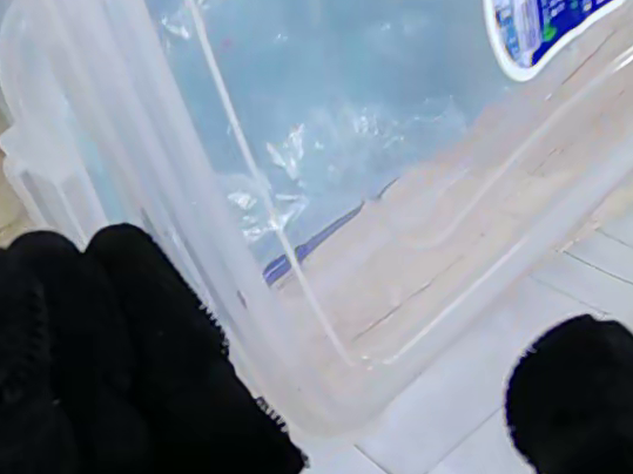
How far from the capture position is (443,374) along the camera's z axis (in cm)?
50.1

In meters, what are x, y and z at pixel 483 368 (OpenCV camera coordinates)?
(0.120, 0.100, 0.508)

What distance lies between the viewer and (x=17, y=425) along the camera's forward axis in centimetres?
7.6

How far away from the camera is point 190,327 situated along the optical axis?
10.5cm

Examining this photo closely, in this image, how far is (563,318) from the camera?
565mm

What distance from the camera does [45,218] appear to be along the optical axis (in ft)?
0.694

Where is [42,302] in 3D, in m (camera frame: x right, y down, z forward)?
(-0.039, 0.009, 0.086)

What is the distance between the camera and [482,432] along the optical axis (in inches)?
18.09

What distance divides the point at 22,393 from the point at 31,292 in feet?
0.049

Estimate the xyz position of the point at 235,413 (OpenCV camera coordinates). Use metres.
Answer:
(-0.013, 0.028, 0.100)

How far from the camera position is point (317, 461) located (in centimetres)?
42.5

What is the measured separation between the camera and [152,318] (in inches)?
4.01

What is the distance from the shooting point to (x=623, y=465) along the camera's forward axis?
0.279 ft
